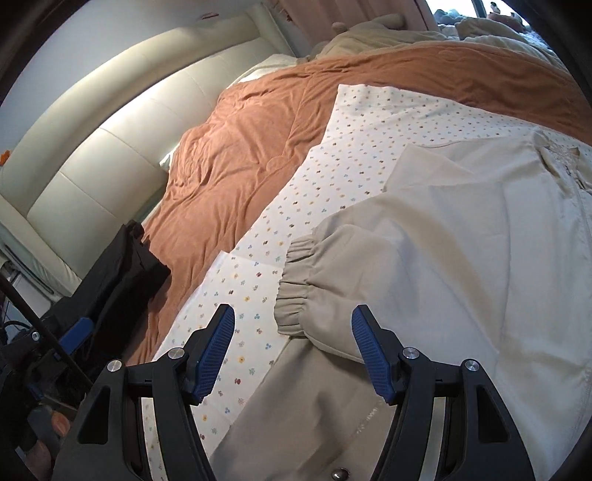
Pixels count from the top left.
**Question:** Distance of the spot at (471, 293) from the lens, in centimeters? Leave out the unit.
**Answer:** 17.4

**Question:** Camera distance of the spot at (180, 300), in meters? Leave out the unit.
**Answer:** 0.339

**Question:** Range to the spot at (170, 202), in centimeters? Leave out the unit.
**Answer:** 55.6

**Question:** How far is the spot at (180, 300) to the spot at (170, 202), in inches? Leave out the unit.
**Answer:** 13.4

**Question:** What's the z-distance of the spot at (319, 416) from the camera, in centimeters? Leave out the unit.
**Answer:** 16.8

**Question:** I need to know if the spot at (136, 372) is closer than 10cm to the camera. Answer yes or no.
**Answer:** Yes.

